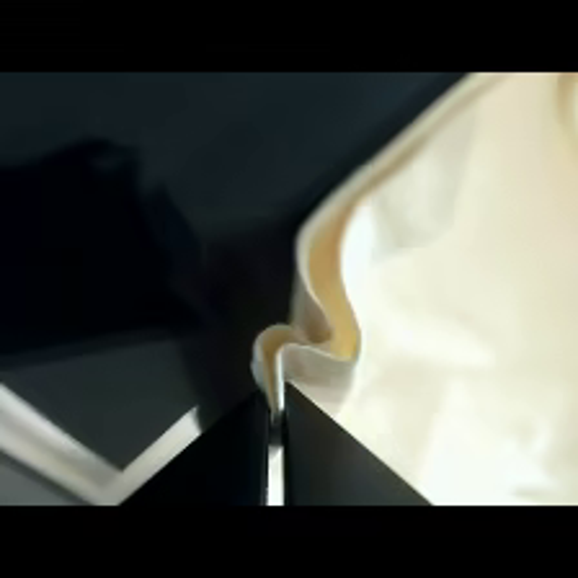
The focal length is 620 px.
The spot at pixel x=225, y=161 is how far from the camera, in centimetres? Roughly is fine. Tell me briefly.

In camera coordinates, the spot at pixel x=225, y=161 has a depth of 16 centimetres.

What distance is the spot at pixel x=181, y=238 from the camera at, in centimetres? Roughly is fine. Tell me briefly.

The distance between the lens and the spot at pixel x=181, y=238 is 16 centimetres.

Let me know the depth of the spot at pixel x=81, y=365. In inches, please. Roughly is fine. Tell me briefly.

The z-distance from the camera to the spot at pixel x=81, y=365 is 7 inches.

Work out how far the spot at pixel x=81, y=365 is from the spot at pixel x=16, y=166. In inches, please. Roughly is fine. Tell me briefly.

The distance from the spot at pixel x=81, y=365 to the spot at pixel x=16, y=166 is 2 inches.

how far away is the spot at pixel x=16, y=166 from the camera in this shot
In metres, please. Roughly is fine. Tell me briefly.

The camera is separated from the spot at pixel x=16, y=166 by 0.14 metres.

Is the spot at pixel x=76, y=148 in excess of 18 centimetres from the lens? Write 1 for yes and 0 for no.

0

